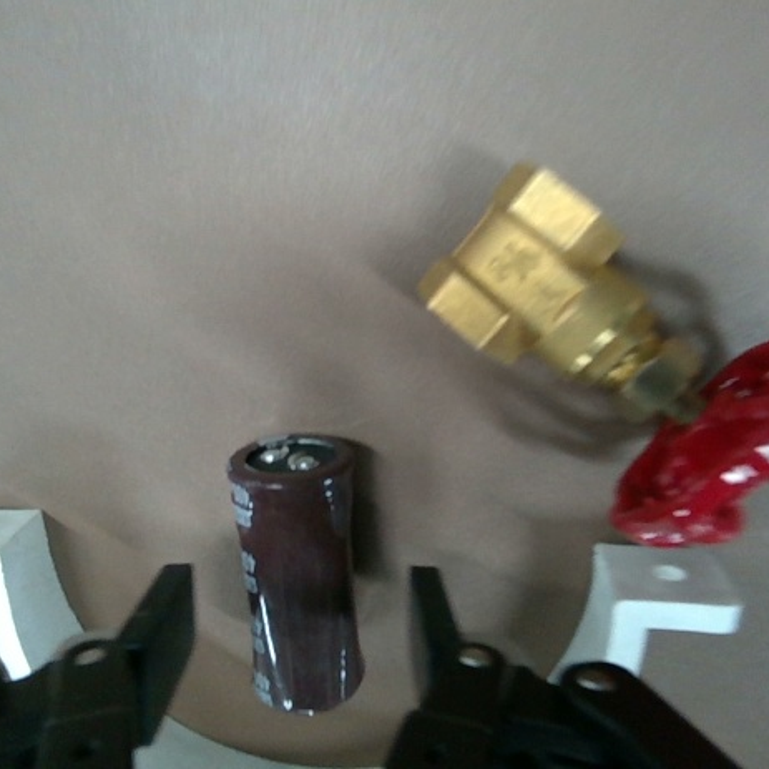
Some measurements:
Is the dark brown capacitor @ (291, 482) inside 10 cm of the manipulator's finger tips? (yes/no)
Yes
